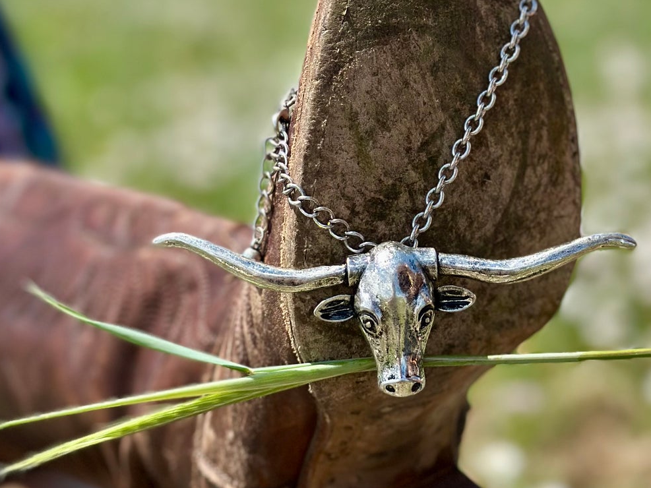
- Depth reading at the silver chain located at (462, 150), in centimeters? Tell me briefly.
- Roughly 49.2 centimeters.
- Estimate the actual length of the silver longhorn pendant located at (394, 291). Answer in centimeters. Tell me briefly.
- Best guess, 12.2 centimeters.
- Tell me how long the pendant horn located at (256, 266) is, end to end. Answer in centimeters. Answer in a sentence.
- It comes to about 5.0 centimeters.
- Tell me the width of the pendant horn located at (256, 266) in the real world. Answer in centimeters. Tell me briefly.
- Roughly 0.6 centimeters.
